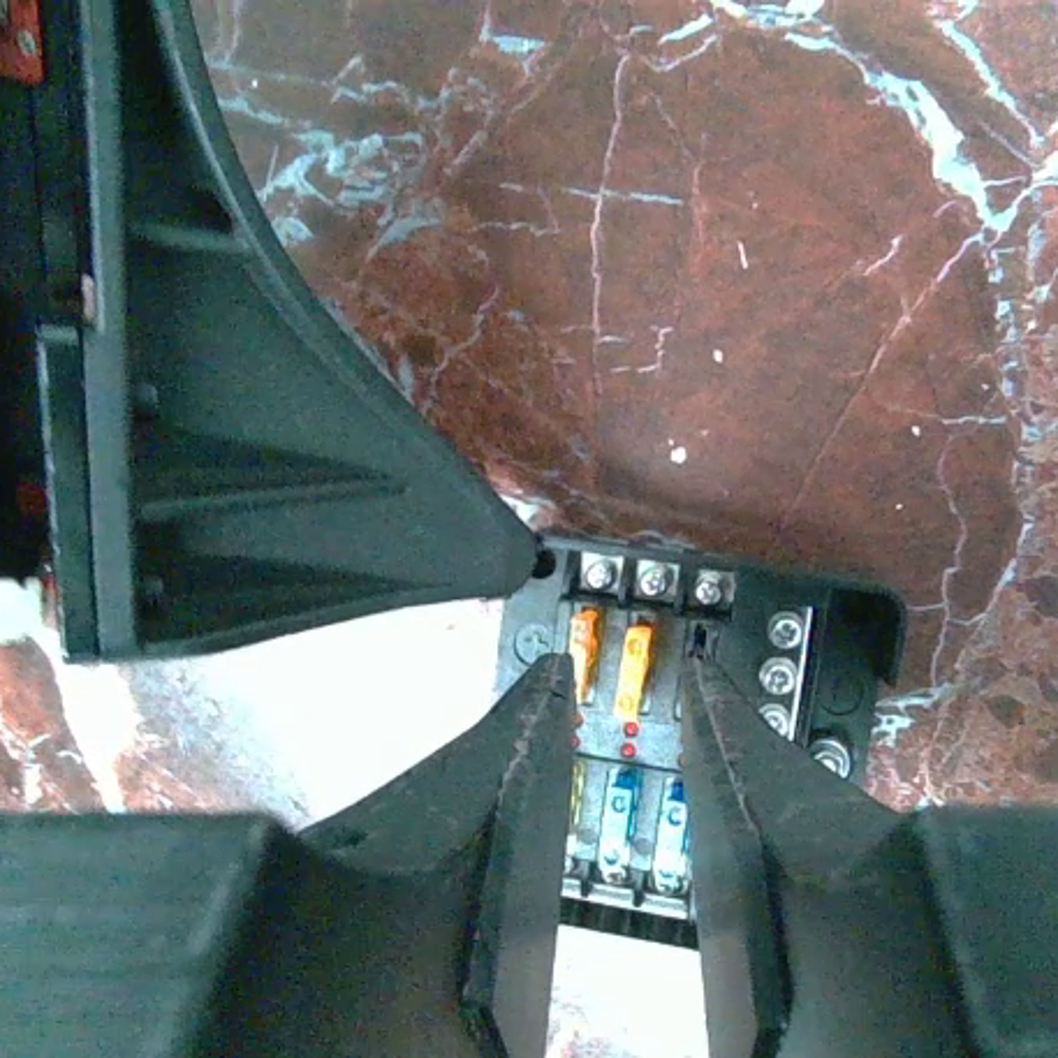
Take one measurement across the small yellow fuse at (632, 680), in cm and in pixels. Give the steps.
Physical size ≈ 2.1 cm
Edges: (626, 721), (641, 623)
Size in the image = √((641 - 626)² + (721 - 623)²) = 99 px
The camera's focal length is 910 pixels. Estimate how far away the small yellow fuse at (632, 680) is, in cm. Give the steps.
Distance from the camera = focal length × physical size / size in the image = 910 × 2.1 / 99 = 19.3 cm
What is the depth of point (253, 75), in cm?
22.1
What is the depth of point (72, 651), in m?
0.13
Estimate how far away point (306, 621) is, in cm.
15.8
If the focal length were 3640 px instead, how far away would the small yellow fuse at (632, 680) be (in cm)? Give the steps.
Distance from the camera = focal length × physical size / size in the image = 3640 × 2.1 / 99 = 77.2 cm
